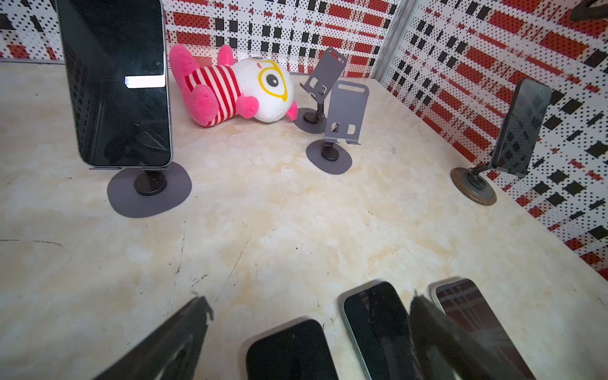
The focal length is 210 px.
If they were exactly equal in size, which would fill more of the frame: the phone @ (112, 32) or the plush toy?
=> the phone
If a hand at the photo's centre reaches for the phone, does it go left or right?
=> left
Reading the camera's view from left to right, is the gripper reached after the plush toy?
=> yes
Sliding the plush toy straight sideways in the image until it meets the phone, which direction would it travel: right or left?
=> left
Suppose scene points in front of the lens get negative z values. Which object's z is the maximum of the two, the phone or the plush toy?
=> the phone
